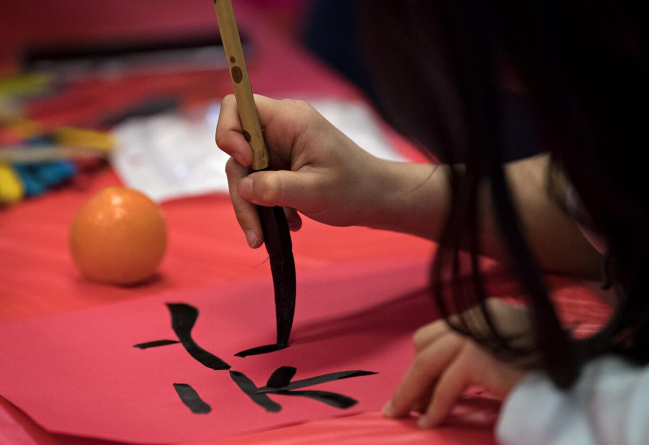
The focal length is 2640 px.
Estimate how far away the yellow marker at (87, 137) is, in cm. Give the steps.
Edge pixels: (54, 134), (114, 142)
True size across the line of sight ≈ 4.1 cm
Apparent size = √((114 - 54)² + (142 - 134)²) = 61 px
Distance from the camera = focal length · true size / apparent size = 2640 · 4.1 / 61 = 177.4 cm
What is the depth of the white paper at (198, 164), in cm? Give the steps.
Edge pixels: (112, 166), (377, 119)
True size across the line of sight ≈ 18.4 cm
Apparent size = √((377 - 112)² + (166 - 119)²) = 269 px
Distance from the camera = focal length · true size / apparent size = 2640 · 18.4 / 269 = 180.6 cm
